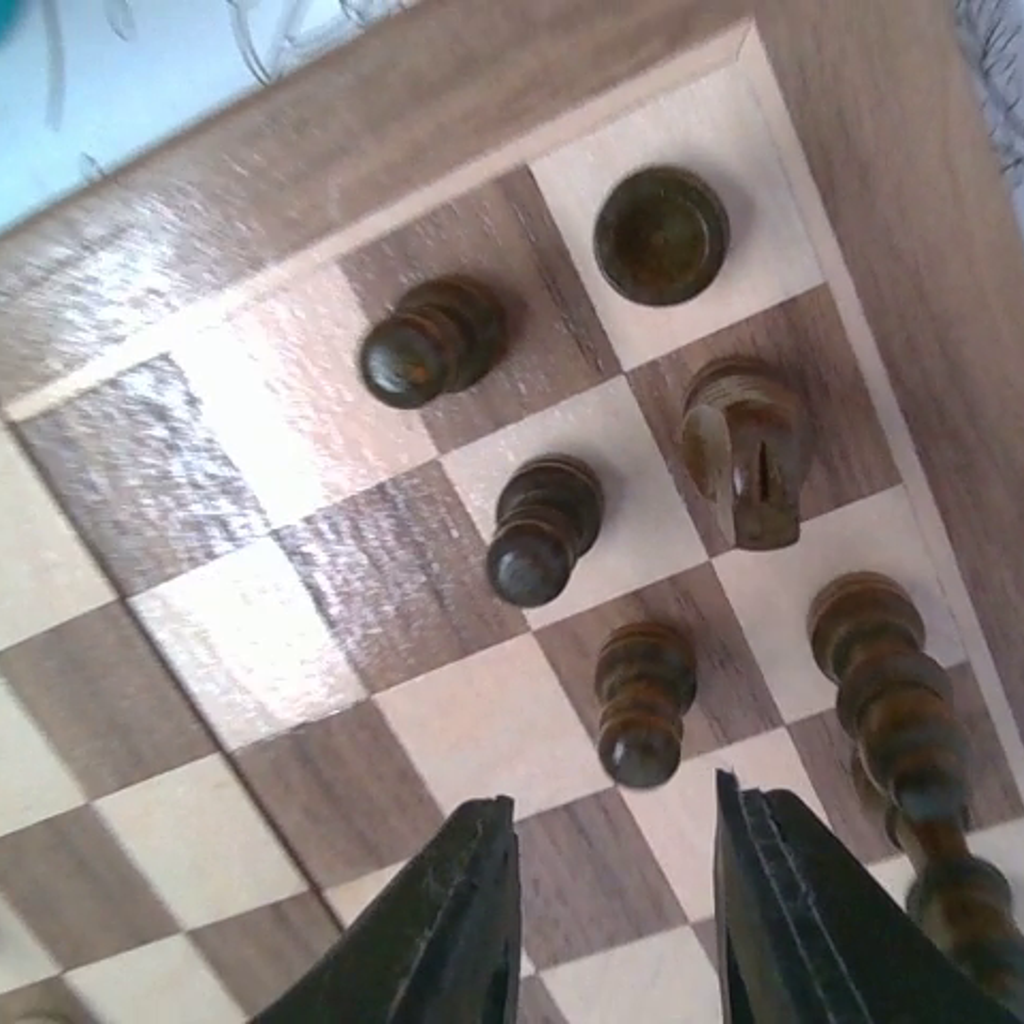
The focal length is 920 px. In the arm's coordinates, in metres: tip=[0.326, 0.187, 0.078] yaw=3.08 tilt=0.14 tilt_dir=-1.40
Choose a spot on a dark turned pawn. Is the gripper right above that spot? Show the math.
Dark turned pawn: pixel (553, 502)
Going straight down, the gripper lands at: (643, 723)
Offset right in the image ≈ -0.012 m
Offset up in the image ≈ 0.027 m
Image right, in the arm's axes = (cos(yaw), sin(yaw)) = (cos(3.08), sin(3.08)) = (-0.998, 0.062)
Image up, in the arm's axes = (-sin(yaw), cos(yaw)) = (-0.062, -0.998)
Move = offset right × image right + offset up × image up = -0.012 × (-0.998, 0.062) + 0.027 × (-0.062, -0.998) = (0.010, -0.028) m
Goal = tip + move = (0.326, 0.187) + (0.010, -0.028) = (0.336, 0.159) m
Length of the move = √(0.010² + (-0.028)²) = 0.030 m
Lined up (within 0.02 m)? 0.030 ≥ 0.02, so no
